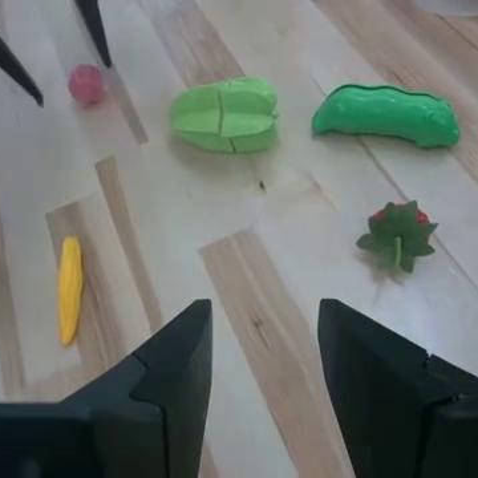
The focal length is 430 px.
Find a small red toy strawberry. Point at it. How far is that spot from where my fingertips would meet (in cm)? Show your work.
Where the fingertips would meet: pixel (268, 315), depth ≈ 10.9 cm
Small red toy strawberry: pixel (402, 227), depth ≈ 23.3 cm
Forward = object depth - fingertip depth = 23.3 - 10.9 = 12.4 cm
Right of the fingertips ≈ 8.5 cm
Down from the fingertips ≈ -2.6 cm
Straight-line distance = √(forward² + right² + down²) = √(12.4² + 8.5² + (-2.6)²) = 15.3 cm
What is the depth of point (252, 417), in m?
0.224
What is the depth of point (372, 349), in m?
0.076
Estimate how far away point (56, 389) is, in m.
0.243
